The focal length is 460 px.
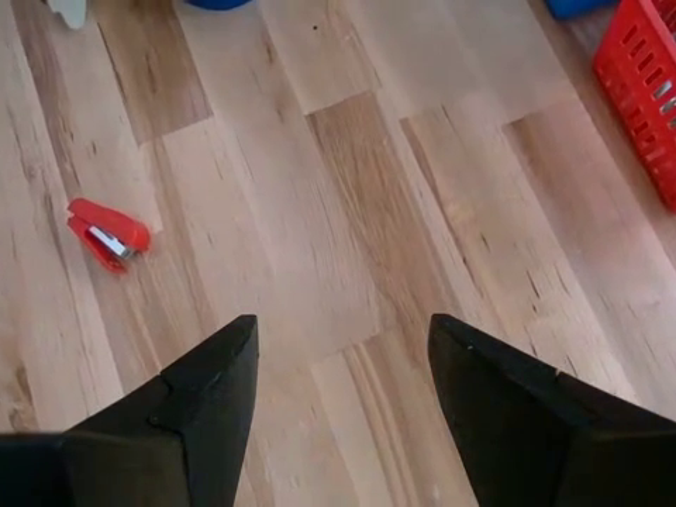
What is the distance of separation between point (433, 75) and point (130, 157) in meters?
0.166

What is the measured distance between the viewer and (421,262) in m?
0.227

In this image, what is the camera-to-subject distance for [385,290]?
224 mm

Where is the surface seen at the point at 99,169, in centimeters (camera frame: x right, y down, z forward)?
(-12.7, -4.5, 23.3)

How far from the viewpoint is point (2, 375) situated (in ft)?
0.701

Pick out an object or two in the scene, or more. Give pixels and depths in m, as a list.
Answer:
- small red stapler (104, 233): 0.212 m

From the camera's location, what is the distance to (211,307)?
0.221m

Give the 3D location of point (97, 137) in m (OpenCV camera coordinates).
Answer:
(-0.130, -0.063, 0.236)

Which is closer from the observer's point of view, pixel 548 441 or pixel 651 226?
pixel 548 441

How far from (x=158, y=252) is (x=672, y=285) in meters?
0.251

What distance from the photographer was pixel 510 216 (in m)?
0.231

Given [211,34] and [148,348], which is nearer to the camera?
[148,348]

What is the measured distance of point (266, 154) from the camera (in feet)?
0.773

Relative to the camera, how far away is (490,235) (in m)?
0.229

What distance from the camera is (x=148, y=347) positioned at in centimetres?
21.7

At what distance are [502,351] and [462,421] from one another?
1.6 centimetres

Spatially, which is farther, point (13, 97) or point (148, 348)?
point (13, 97)

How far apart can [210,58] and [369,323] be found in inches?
6.53
